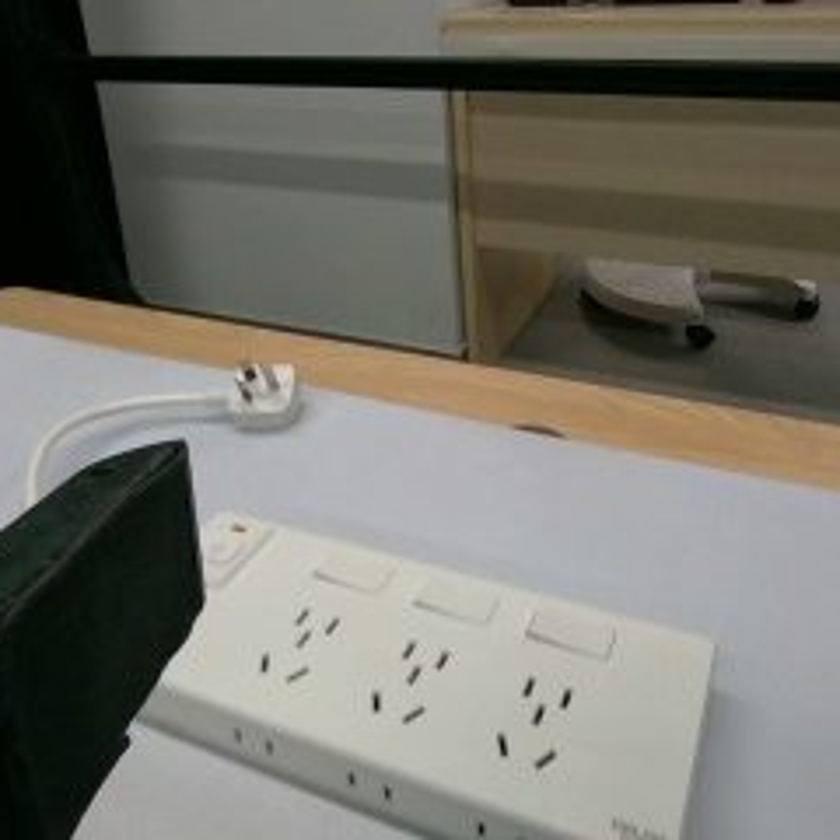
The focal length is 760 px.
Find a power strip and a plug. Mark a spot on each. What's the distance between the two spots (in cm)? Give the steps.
Power strip: pixel (460, 701), depth ≈ 24.4 cm
Plug: pixel (264, 404), depth ≈ 42.2 cm
Gap in the image plane ≈ 14.9 cm
Depth gap = 42.2 - 24.4 = 17.8 cm
Straight-line distance = √(gap in the image plane² + depth gap²) = √(14.9² + 17.8²) = 23.2 cm
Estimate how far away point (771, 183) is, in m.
1.28
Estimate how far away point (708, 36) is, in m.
1.11
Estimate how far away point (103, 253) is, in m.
1.53
